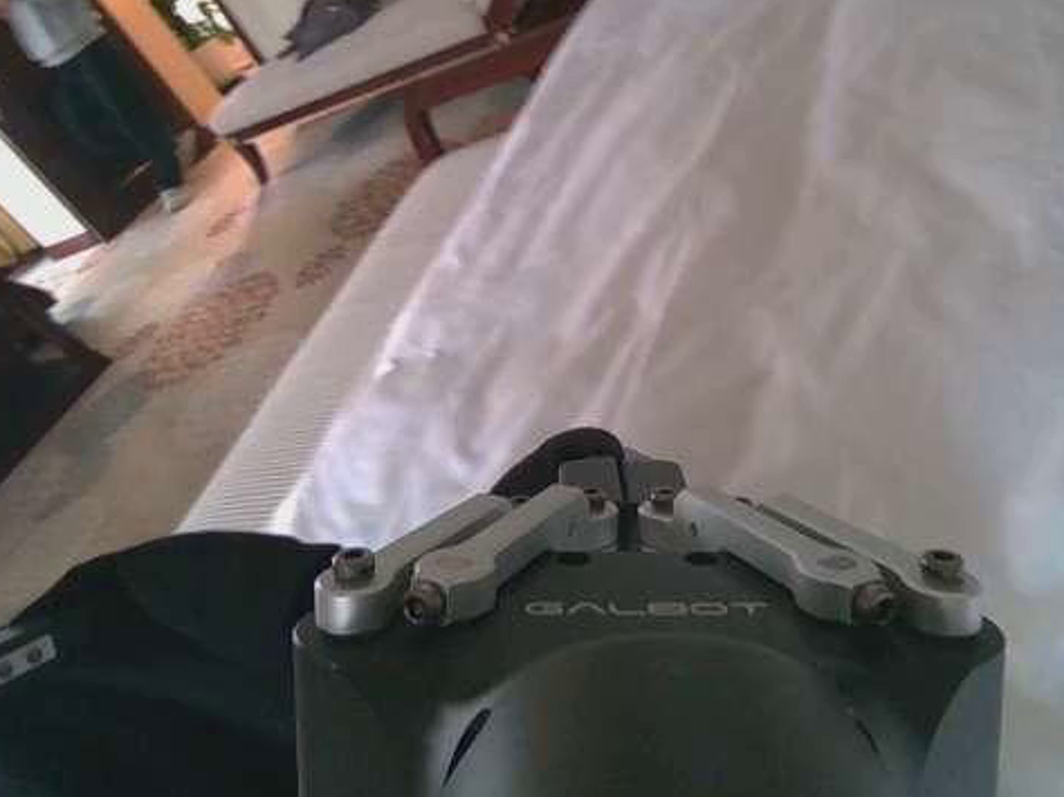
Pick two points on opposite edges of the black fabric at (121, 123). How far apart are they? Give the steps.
Real size ≈ 40.3 cm
Edge pixels: (83, 149), (150, 104)
Size in pixels = √((150 - 83)² + (149 - 104)²) = 81 px
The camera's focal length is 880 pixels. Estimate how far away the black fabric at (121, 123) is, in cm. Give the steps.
Distance = focal length · real size / size in pixels = 880 · 40.3 / 81 = 437.8 cm
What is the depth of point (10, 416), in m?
3.00
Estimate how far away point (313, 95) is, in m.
3.48
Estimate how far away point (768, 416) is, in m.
0.61
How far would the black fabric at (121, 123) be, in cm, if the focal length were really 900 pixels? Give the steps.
Distance = focal length · real size / size in pixels = 900 · 40.3 / 81 = 447.8 cm
